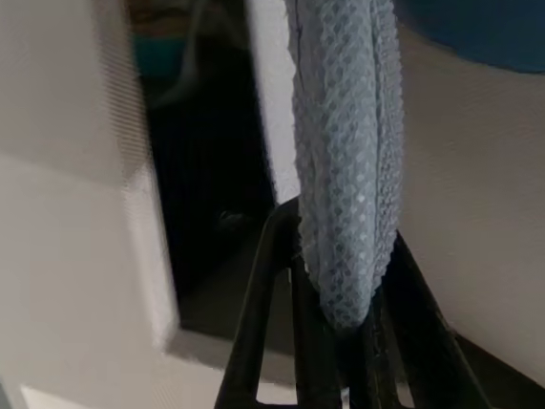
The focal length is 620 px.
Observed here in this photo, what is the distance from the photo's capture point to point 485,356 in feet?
0.591

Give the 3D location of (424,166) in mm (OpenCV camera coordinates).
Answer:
(38, -9, 154)

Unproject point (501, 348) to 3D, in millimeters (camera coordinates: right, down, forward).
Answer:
(66, 41, 173)

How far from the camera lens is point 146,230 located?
20.2 centimetres

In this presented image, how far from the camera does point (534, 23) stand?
0.407 feet

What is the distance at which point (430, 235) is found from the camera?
0.165 metres

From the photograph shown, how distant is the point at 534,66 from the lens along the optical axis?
0.422 ft

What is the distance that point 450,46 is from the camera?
134mm

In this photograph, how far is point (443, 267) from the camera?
168 mm

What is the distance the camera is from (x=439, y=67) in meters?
0.140

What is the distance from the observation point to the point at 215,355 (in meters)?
0.222

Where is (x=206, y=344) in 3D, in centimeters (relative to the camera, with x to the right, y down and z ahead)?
(-2.4, 5.1, 22.2)
